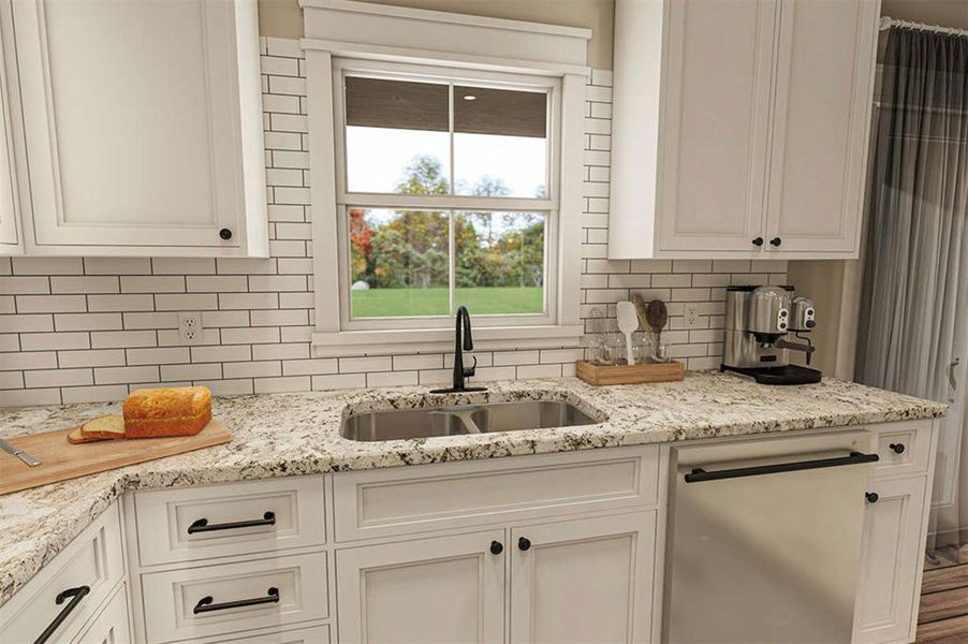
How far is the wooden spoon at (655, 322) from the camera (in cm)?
222.7
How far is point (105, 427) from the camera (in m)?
1.401
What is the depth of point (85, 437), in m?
1.368
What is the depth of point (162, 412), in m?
1.417
